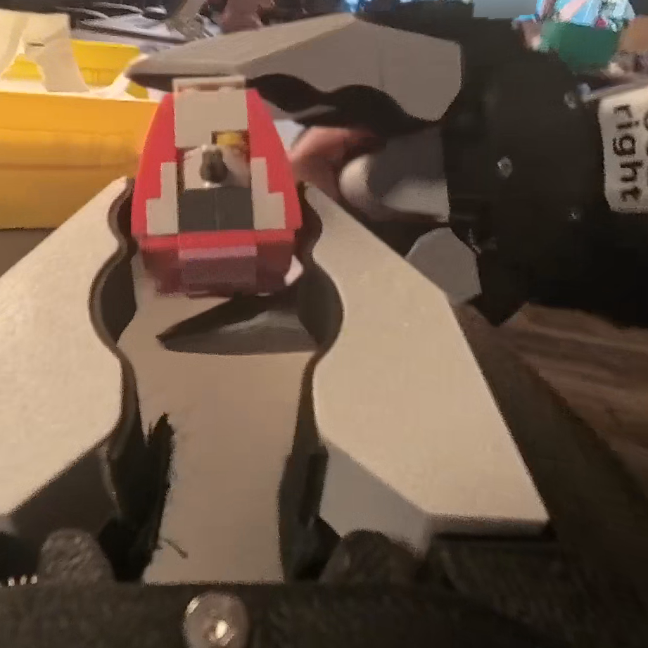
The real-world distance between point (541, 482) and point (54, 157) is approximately 36.2 cm.
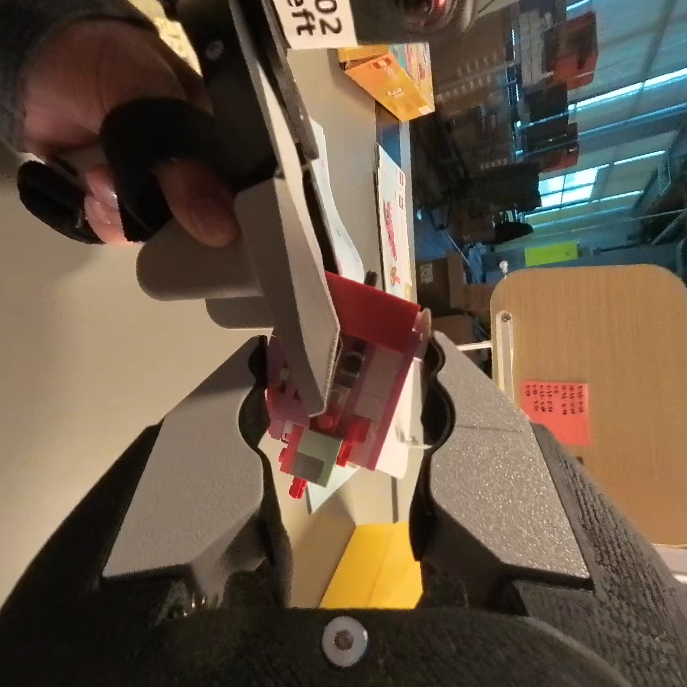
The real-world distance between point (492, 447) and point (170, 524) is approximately 6.6 cm.
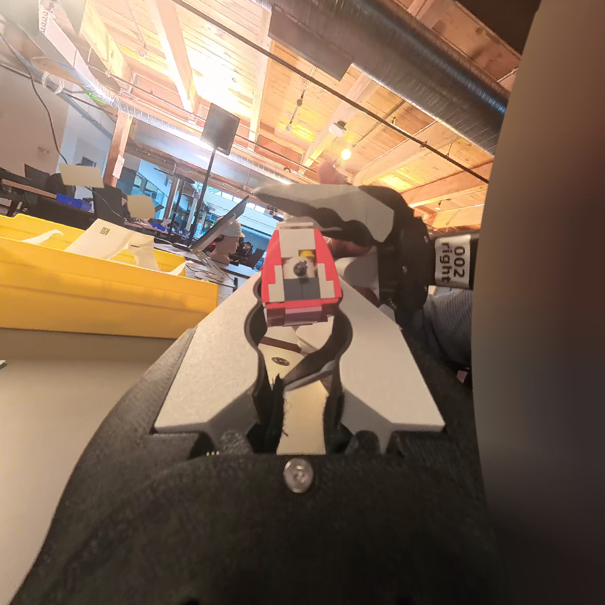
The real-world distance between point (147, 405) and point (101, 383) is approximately 24.0 cm.
